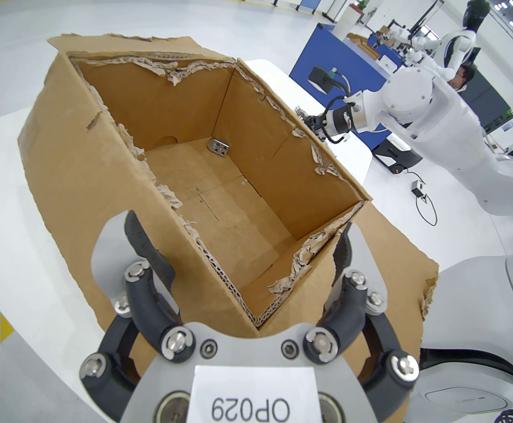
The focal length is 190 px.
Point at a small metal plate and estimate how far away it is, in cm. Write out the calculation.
Pixel: (218, 147)
Edges: (207, 142), (227, 152)
Apparent span = √((227 - 207)² + (152 - 142)²) = 22 px
Real span ≈ 4.6 cm
Depth = focal length × real span / apparent span = 190 × 4.6 / 22 = 39.7 cm
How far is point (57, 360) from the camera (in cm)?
17.4
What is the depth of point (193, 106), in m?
0.33
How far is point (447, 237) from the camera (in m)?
2.15
